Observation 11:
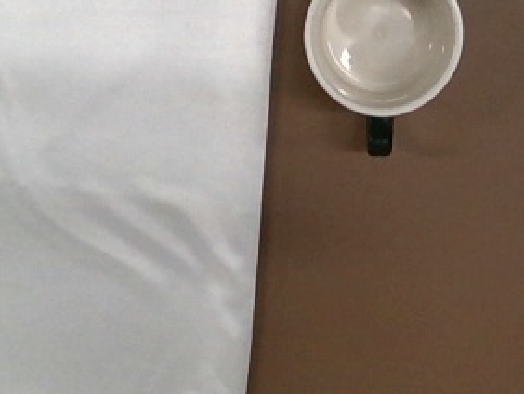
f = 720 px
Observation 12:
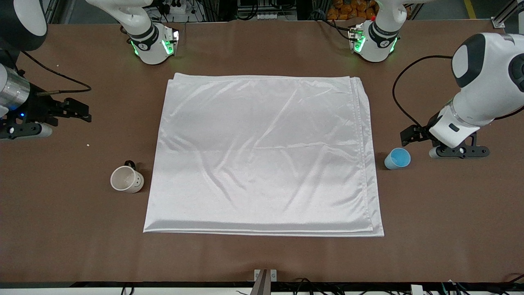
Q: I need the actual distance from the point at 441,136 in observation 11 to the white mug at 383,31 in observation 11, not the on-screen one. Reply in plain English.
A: roughly 3.4 inches
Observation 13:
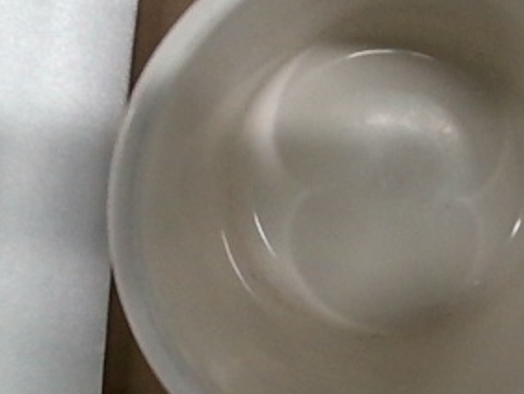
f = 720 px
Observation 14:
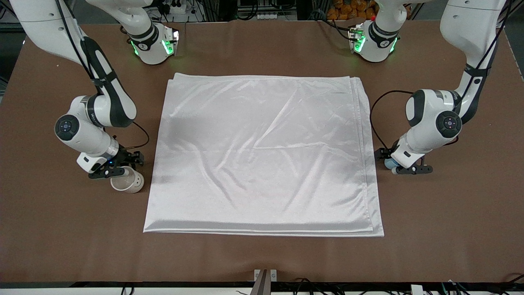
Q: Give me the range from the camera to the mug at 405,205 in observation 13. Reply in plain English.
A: Its depth is about 7.7 inches.
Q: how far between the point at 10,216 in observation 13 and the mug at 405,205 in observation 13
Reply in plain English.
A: I'd say 4.4 inches.
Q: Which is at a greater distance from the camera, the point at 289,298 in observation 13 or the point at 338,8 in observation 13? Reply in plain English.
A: Probably the point at 289,298 in observation 13.
